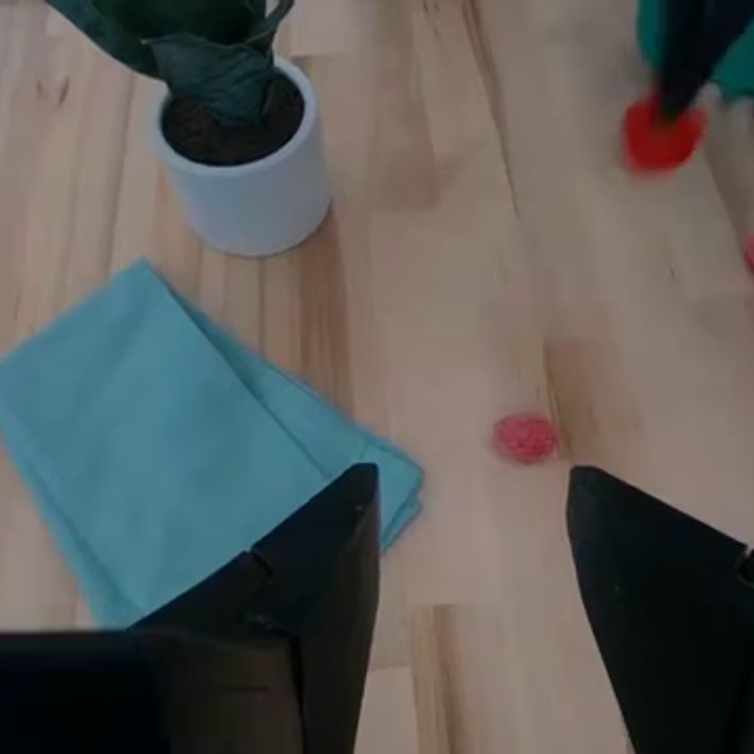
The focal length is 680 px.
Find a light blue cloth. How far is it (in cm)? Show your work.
Location: (172, 442)
Opposite edges: (47, 520), (300, 384)
Span in the image = sqrt((300 - 47)^2 + (520 - 384)^2) = 287 px
Real span: about 14.4 cm
Depth = focal length * real span / span in the image = 680 * 14.4 / 287 = 34.1 cm
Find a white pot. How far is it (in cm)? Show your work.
Location: (256, 202)
Opposite edges: (177, 186), (321, 142)
Span in the image = sqrt((321 - 177)^2 + (186 - 142)^2) = 151 px
Real span: about 8.4 cm
Depth = focal length * real span / span in the image = 680 * 8.4 / 151 = 37.8 cm
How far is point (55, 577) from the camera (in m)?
0.337
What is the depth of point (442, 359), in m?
0.389
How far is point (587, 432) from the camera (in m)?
0.369
